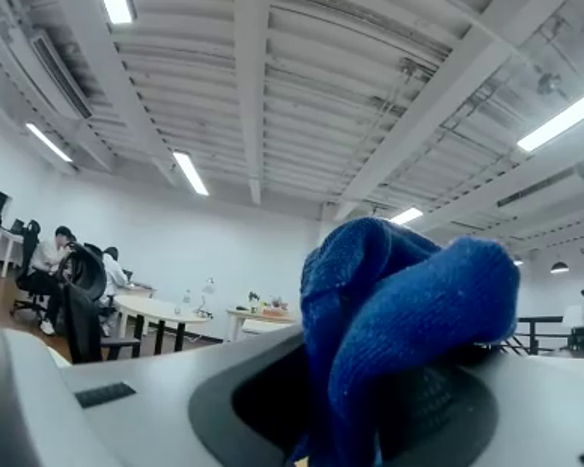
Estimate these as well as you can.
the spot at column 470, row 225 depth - 3.47 m.
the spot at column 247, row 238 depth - 3.77 m.
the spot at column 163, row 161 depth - 3.46 m.
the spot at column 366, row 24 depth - 1.14 m.
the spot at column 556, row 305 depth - 2.18 m.
